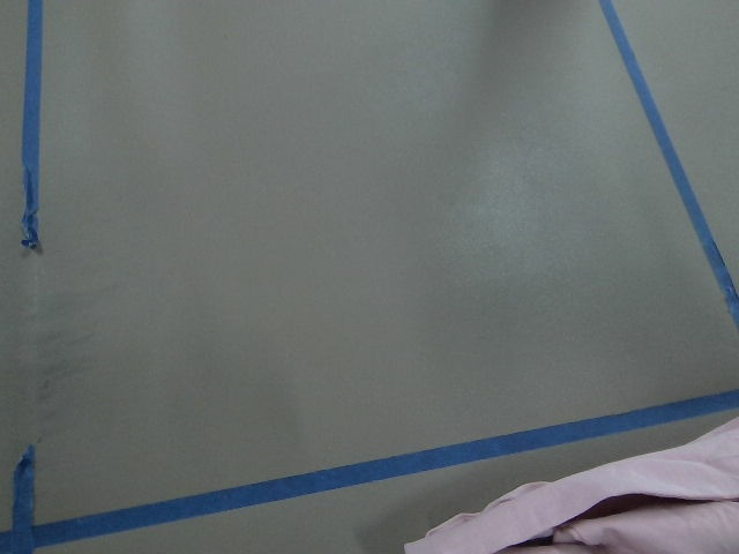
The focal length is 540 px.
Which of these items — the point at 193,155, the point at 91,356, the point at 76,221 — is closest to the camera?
the point at 91,356

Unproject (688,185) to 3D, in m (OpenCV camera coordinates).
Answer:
(0.208, -0.062, 0.349)

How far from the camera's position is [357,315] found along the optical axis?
303 mm

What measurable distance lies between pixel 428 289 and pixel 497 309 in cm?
4.1

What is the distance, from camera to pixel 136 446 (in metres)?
0.27

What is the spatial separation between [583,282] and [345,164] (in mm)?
161

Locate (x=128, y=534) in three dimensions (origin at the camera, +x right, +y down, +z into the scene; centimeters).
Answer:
(-11.6, 12.3, 25.8)

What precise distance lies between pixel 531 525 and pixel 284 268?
18.6cm

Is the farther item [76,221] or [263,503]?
[76,221]

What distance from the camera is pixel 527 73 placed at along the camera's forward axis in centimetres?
36.9

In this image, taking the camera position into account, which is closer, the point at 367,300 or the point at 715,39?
the point at 367,300

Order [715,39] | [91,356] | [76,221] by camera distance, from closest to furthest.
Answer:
[91,356] → [76,221] → [715,39]

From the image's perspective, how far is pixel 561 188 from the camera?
34.1 cm

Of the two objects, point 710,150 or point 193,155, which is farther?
point 710,150

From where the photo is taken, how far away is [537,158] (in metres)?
0.35

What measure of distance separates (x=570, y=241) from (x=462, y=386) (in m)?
0.12

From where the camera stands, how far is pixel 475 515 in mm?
270

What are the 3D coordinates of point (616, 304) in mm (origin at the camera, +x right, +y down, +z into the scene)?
(145, 14, 317)

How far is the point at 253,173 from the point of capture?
328 mm

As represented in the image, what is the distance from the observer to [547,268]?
0.32 metres

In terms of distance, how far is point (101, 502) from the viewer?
0.859 feet

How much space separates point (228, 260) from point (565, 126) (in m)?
0.23

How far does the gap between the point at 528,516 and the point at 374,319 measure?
4.98 inches
